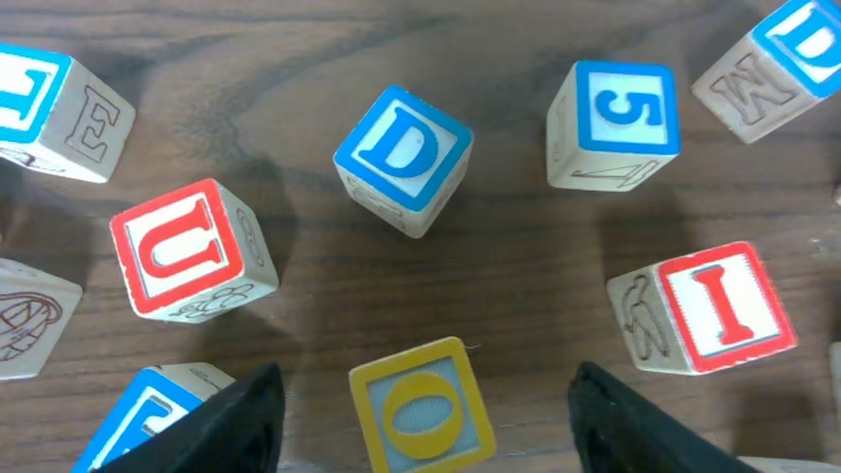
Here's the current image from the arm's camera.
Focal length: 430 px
Prompt: What tool-frame translation puts the tip on the blue-bordered cube at pixel (611, 120) (centimetres)? Digits only. Positive means right and up and forward.
Response: [5.6, 4.8, 5.7]

Prompt: Estimate the vertical offset, in the gripper's own frame, from the end-effector axis to the yellow cube at pixel (427, 432). Measure in centimetres. Digits only. Count up as positive.
Response: -1.5

Prompt: Left/right offset of the yellow cube at pixel (427, 432) with respect to the end effector (centimetres)? Digits only. Use signs: + is right.
Response: 0.2

